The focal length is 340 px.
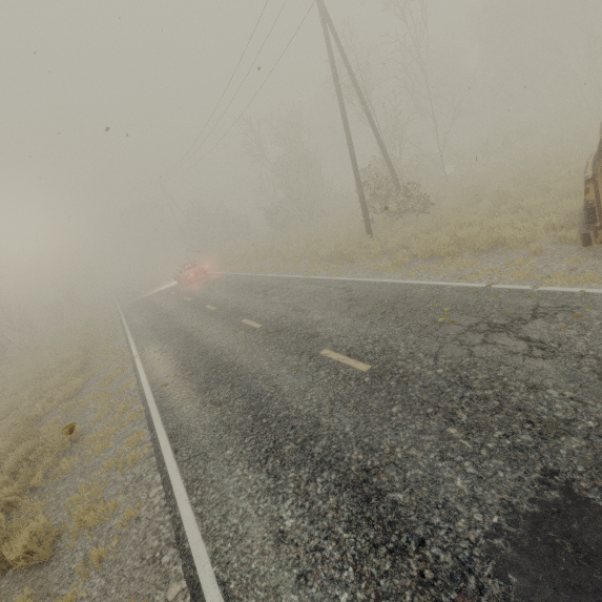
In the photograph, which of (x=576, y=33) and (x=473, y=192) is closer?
(x=473, y=192)

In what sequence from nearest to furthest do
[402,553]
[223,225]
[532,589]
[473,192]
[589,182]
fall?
[532,589] < [402,553] < [589,182] < [473,192] < [223,225]

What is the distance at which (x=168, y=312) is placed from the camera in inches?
717

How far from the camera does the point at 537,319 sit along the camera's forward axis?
5.75 m

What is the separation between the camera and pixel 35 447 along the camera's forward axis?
29.2 ft

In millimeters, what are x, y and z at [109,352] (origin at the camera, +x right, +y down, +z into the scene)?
(-9147, 2436, 15900)

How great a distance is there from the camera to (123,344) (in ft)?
54.4

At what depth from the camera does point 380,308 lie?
27.7 feet

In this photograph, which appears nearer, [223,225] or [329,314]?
[329,314]

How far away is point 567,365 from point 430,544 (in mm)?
3028

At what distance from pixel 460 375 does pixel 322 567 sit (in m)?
3.16

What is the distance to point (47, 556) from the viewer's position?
17.5 ft

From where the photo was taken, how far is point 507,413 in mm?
4240

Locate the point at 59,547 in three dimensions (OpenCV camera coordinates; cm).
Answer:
(-391, 398, 548)

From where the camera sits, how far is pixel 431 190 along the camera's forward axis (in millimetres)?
21100

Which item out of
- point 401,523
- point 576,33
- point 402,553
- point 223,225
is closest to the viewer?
point 402,553

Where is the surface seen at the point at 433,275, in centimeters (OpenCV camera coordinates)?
(375, -73, 964)

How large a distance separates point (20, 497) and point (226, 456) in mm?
5281

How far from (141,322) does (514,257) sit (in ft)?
59.2

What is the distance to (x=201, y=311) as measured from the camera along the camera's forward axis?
15405 millimetres

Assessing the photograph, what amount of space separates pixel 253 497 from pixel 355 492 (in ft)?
4.77

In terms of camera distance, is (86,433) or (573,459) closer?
(573,459)
